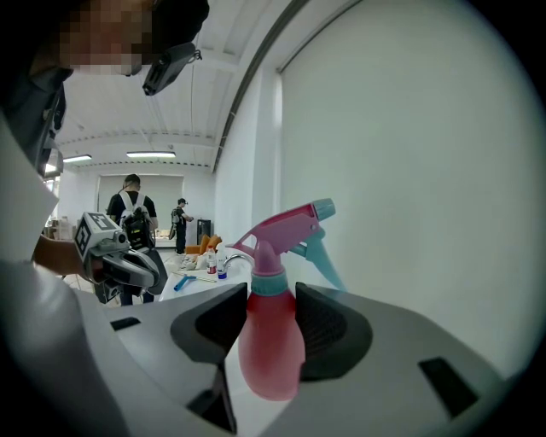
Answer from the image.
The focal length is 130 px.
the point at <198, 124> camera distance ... 188.5 cm
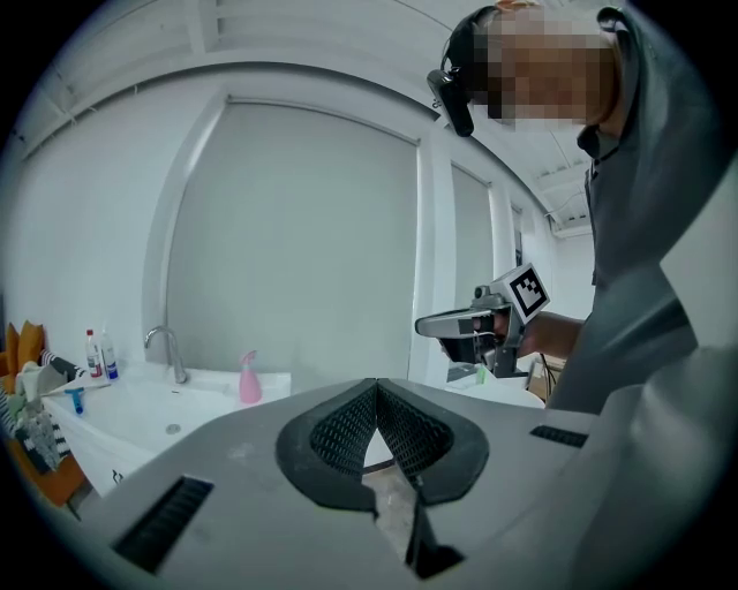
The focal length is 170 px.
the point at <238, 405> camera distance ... 50.6 cm
